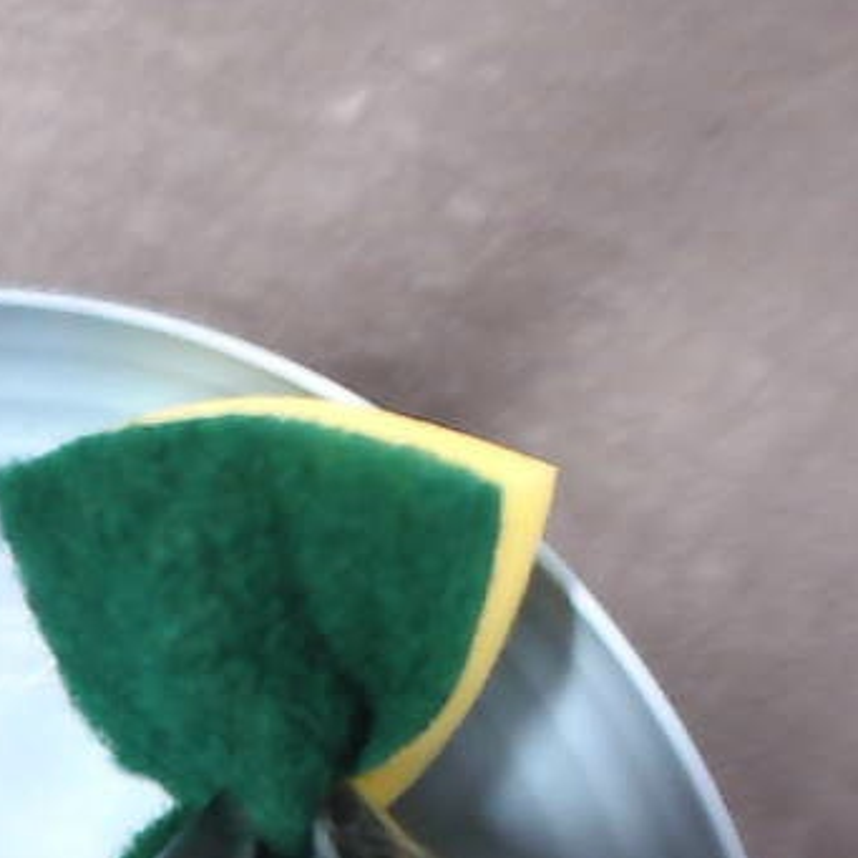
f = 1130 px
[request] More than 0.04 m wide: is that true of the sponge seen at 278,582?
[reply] Yes
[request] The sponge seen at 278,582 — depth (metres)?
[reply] 0.139 m
